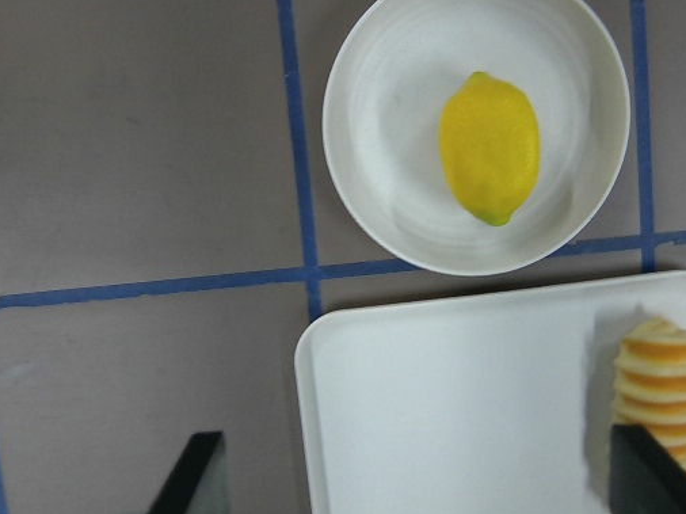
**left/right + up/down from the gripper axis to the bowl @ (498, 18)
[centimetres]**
7.3 right, 15.8 up

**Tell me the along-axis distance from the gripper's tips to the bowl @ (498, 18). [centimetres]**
27.4

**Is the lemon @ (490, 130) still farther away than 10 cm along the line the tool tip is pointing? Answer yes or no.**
Yes

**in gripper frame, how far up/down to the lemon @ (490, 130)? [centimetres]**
8.4 up

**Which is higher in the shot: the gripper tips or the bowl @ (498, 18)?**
The bowl @ (498, 18)

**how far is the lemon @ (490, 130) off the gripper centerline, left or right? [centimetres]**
5.9 right

